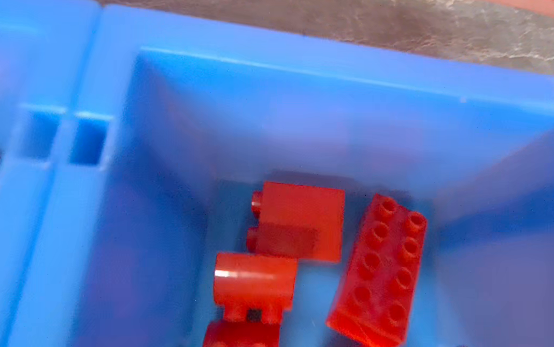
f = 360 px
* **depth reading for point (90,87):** 10.0 cm
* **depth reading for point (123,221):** 10.6 cm
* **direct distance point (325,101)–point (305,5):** 15.1 cm
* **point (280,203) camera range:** 17.0 cm
